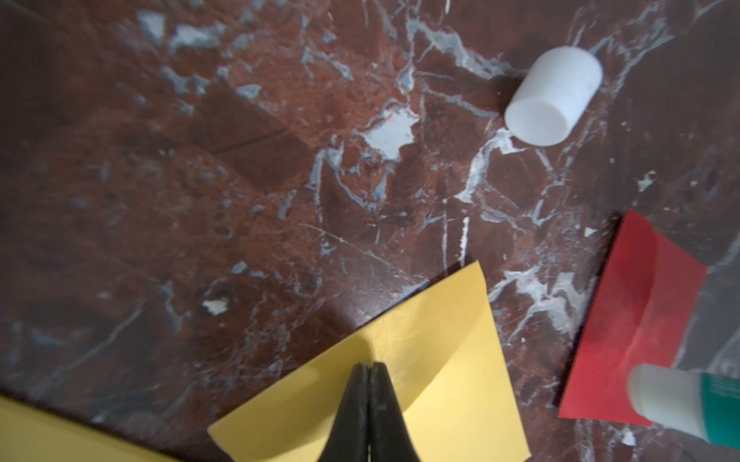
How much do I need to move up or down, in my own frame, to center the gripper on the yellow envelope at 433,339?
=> Up 0.2 centimetres.
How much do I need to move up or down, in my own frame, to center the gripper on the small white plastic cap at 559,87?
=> Up 8.9 centimetres.
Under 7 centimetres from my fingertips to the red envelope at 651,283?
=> No.
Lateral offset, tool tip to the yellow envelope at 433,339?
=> Right 2.7 centimetres.
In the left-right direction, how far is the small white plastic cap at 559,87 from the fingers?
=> Right 6.5 centimetres.
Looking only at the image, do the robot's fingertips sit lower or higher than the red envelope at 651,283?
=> Lower.
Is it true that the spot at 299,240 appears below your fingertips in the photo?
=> No.
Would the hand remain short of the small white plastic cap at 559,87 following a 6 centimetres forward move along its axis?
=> No.
